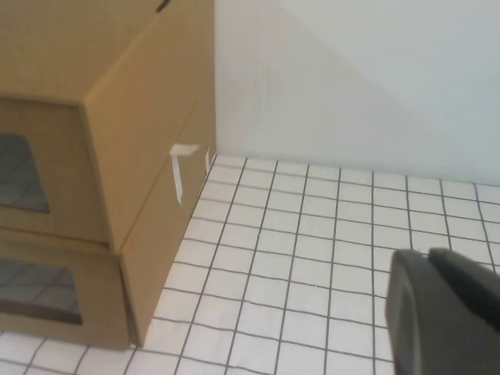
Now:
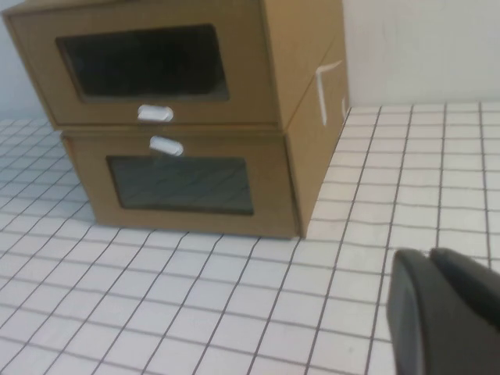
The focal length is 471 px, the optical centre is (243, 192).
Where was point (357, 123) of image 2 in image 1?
[220, 178]
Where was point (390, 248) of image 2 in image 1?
[230, 366]
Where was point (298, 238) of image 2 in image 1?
[134, 347]
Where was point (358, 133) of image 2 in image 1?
[219, 193]
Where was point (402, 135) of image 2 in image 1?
[262, 203]
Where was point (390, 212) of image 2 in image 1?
[236, 313]
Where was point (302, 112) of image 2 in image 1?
[146, 213]
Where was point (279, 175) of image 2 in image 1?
[111, 292]
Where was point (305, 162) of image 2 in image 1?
[148, 264]
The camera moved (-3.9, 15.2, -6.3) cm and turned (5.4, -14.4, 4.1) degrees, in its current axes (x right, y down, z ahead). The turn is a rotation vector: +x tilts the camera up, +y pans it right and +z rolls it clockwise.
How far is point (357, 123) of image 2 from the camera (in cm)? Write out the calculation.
Same point in image 1: (220, 178)
Lens distortion: small
Corrected for the turn = (220, 178) rotated by (-5.4, 14.4, -4.1) degrees = (340, 220)
Parallax in y = 220 - 123 = 97 px
Pixels from centre = 220 - 192 = 28 px
Depth = (focal length · move down - pixels from centre · move ahead) / parallax = (471 · 15.2 - 28 · (-6.3)) / 97 = (7159.2 - (-176.4)) / 97 = 7335.6 / 97 = 75.6 cm
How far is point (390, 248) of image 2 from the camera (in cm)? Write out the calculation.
Same point in image 1: (230, 366)
Lens distortion: small
Corrected for the turn = (230, 366) rotated by (-5.4, 14.4, -4.1) degrees = (367, 421)
Parallax in y = 421 - 248 = 173 px
Pixels from centre = 421 - 192 = 229 px
Depth = (focal length · move down - pixels from centre · move ahead) / parallax = (471 · 15.2 - 229 · (-6.3)) / 173 = (7159.2 - (-1442.7)) / 173 = 8601.9 / 173 = 49.7 cm
